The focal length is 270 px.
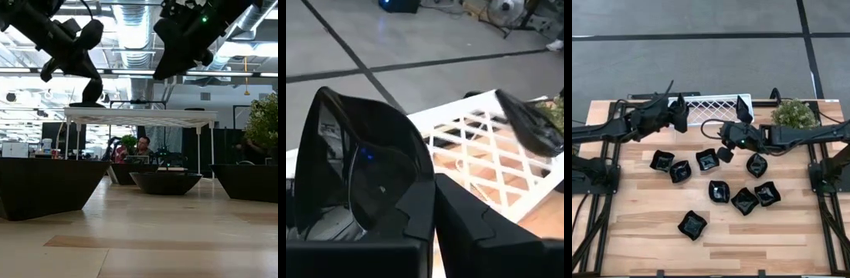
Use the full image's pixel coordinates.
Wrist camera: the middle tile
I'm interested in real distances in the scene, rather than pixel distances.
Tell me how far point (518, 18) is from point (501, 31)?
11.87 inches

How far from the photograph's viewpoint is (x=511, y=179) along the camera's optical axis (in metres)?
0.27

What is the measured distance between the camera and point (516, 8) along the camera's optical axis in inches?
151.49

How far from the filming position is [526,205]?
247 millimetres

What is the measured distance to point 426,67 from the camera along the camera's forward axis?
8.587 ft

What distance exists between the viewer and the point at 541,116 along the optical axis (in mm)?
327

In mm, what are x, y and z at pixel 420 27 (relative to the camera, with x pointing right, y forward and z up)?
(-55, 3295, 1352)

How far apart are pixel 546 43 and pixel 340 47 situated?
11.536 feet

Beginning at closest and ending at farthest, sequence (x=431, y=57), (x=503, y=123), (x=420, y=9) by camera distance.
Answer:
1. (x=503, y=123)
2. (x=431, y=57)
3. (x=420, y=9)

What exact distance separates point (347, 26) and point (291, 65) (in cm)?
98.9

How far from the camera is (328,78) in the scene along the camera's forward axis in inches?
78.17

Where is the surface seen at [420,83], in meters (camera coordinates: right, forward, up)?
(-0.040, 2.365, 0.480)

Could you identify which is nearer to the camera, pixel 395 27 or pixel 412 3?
pixel 395 27

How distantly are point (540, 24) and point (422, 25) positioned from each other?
2101 mm

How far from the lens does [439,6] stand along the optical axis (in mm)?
4073

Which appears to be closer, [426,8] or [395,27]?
[395,27]

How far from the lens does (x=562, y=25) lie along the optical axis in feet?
13.36
